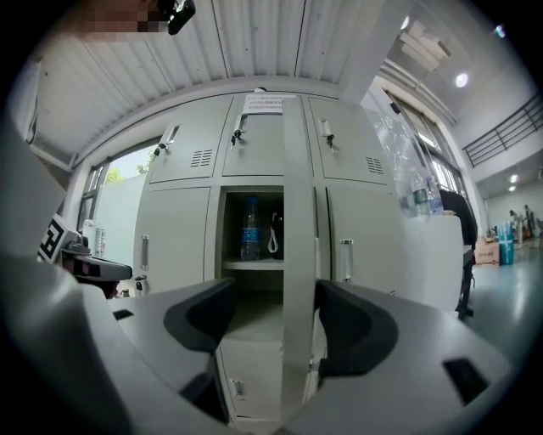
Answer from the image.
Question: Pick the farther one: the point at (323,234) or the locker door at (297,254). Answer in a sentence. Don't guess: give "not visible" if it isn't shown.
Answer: The point at (323,234) sits farther back.

